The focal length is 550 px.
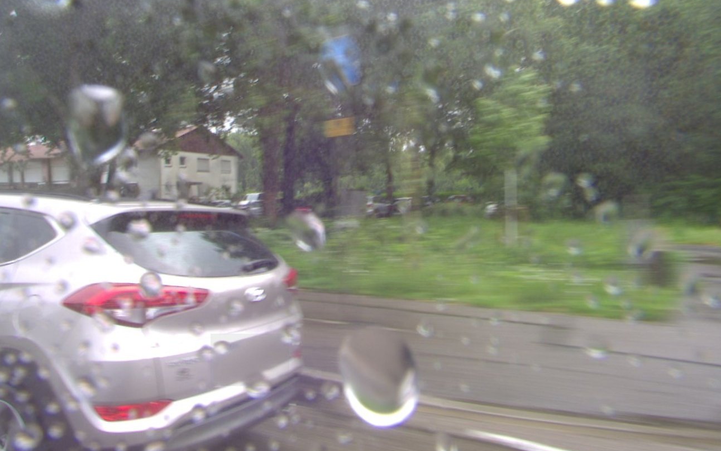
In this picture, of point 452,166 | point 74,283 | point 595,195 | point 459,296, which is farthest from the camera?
point 452,166

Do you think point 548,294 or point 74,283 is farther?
point 548,294

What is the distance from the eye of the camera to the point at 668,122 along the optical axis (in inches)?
971

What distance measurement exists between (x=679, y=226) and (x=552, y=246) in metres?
9.20

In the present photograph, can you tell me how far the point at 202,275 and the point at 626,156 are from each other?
2614cm

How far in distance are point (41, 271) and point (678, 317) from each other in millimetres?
7530

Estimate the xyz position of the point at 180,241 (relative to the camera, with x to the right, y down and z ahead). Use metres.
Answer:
(-0.82, 0.07, 2.41)

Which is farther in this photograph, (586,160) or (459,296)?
(586,160)

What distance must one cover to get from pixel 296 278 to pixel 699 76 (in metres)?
25.6

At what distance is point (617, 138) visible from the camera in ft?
81.3

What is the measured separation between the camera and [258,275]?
259 cm

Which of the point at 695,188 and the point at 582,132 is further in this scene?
the point at 582,132

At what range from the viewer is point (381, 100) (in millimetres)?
15932

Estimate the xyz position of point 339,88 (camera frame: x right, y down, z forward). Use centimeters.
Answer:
(-27, -164, 678)

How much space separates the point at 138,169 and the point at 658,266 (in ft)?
167

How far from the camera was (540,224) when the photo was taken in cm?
2519

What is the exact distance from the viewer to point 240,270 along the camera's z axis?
8.31 ft

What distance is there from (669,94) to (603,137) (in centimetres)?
345

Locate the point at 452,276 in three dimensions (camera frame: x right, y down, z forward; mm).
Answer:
(1484, 814, 9350)

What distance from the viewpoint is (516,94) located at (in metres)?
16.0

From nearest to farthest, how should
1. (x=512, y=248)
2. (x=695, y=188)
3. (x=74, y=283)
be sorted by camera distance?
(x=74, y=283) → (x=512, y=248) → (x=695, y=188)

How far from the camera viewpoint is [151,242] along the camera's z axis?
2.43 meters

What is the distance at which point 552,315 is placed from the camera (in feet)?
25.1
